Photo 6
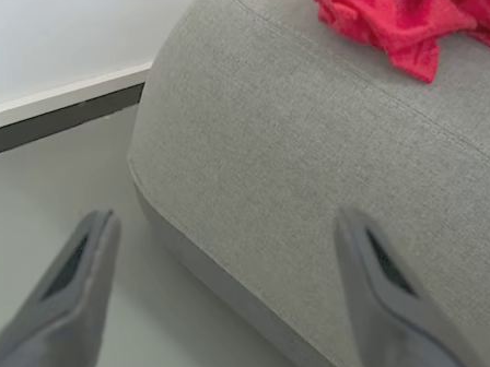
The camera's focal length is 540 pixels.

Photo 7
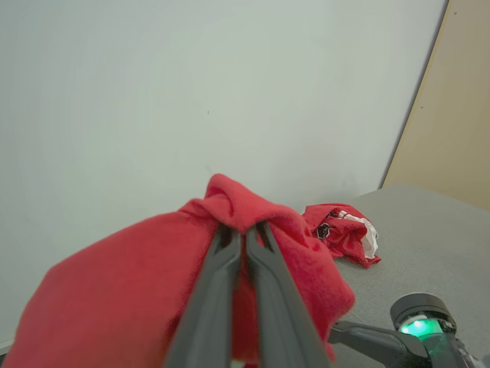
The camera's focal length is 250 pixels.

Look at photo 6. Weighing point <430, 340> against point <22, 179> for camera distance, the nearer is point <430, 340>.
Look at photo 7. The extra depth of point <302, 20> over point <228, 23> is 145 millimeters.
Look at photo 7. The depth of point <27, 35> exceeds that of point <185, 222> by 286 millimeters.
